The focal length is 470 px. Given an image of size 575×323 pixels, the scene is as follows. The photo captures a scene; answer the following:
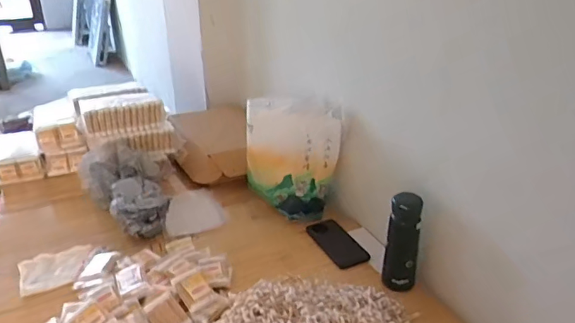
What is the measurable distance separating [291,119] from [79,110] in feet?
1.779

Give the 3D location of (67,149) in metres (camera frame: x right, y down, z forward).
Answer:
(-0.567, -0.032, 1.201)

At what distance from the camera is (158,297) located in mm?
770

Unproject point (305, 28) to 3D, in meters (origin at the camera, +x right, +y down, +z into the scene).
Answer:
(0.042, -0.313, 1.099)

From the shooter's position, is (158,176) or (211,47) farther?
(211,47)

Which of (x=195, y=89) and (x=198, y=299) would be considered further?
(x=195, y=89)

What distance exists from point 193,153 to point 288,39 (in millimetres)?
366

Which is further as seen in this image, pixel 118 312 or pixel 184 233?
pixel 184 233

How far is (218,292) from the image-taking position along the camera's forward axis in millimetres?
824

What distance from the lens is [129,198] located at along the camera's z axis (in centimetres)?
94.1

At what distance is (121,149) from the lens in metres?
1.082

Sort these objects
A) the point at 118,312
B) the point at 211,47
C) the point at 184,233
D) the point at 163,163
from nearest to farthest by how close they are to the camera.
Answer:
the point at 118,312, the point at 184,233, the point at 163,163, the point at 211,47

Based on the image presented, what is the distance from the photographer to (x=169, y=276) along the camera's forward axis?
814 millimetres

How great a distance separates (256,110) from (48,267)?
0.506 meters

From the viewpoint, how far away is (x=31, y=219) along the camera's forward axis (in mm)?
1190

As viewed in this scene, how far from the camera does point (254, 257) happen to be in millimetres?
934

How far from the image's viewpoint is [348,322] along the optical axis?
67.7cm

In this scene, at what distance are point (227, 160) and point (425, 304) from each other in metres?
0.545

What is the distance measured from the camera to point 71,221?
4.029ft

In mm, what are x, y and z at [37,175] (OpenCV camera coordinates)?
(-637, 35, 1189)

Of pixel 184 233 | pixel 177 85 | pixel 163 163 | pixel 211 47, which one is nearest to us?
pixel 184 233

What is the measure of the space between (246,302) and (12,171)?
782mm

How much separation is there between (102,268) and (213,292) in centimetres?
22.3
